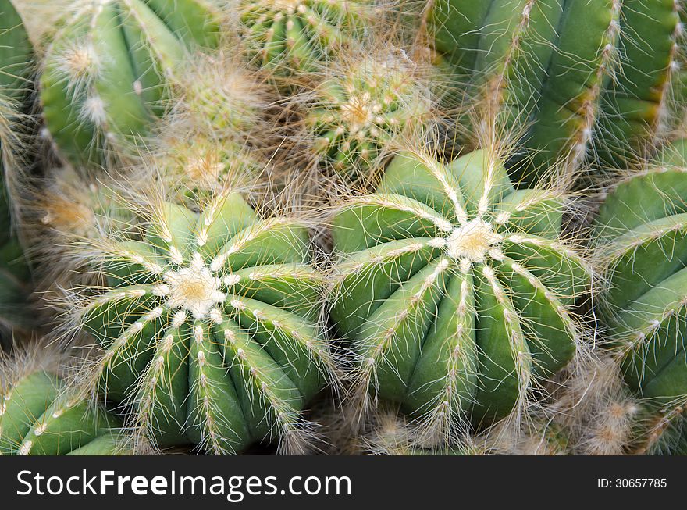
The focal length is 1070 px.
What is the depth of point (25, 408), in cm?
52.2
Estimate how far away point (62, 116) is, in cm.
56.1
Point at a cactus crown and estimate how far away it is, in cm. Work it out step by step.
Location: (456, 289)
Edge pixels: (432, 158), (477, 425)
Size in pixels = sqrt((477 - 432)^2 + (425 - 158)^2) = 271 px
True size ≈ 12.5 cm
Depth = focal length * true size / size in pixels = 1070 * 12.5 / 271 = 49.4 cm
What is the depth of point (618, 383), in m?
0.54
